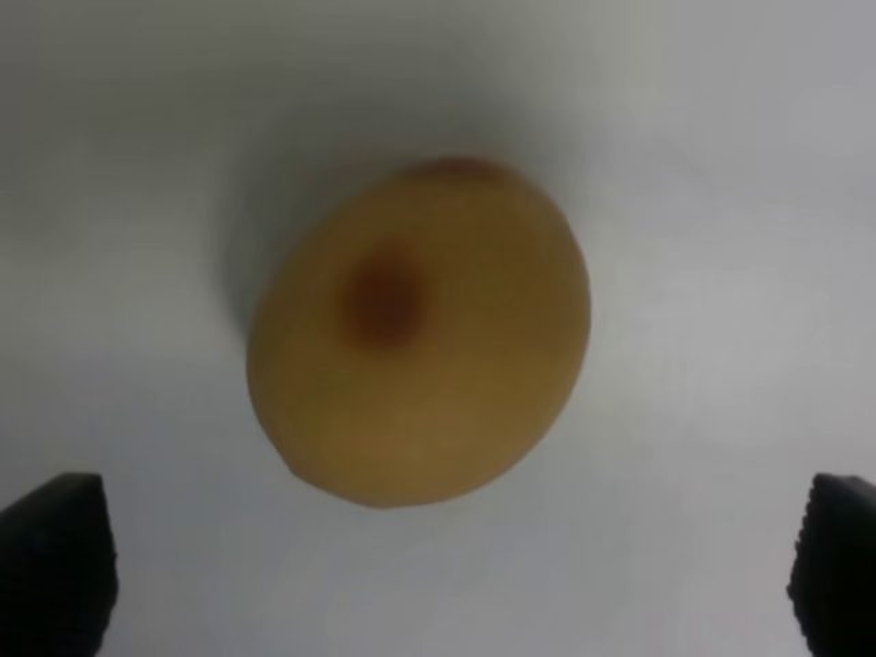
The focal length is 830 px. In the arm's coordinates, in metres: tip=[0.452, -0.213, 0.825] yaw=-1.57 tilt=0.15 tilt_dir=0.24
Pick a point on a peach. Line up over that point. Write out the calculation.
Peach: pixel (418, 337)
Spot straight below the gripper: (455, 474)
Gap right in the picture ≈ -0.007 m
Gap up in the picture ≈ 0.024 m
Picture right, in the arm's axes = (cos(yaw), sin(yaw)) = (cos(-1.57), sin(-1.57)) = (0.001, -1.000)
Picture up, in the arm's axes = (-sin(yaw), cos(yaw)) = (1.000, 0.001)
Move = gap right × picture right + gap up × picture up = -0.007 × (0.001, -1.000) + 0.024 × (1.000, 0.001) = (0.024, 0.007) m
New position = tip + move = (0.452, -0.213) + (0.024, 0.007) = (0.476, -0.206) m
Distance to move = √(0.024² + 0.007²) = 0.025 m
Lined up before moving (within 0.02 m)? 0.025 ≥ 0.02, so no
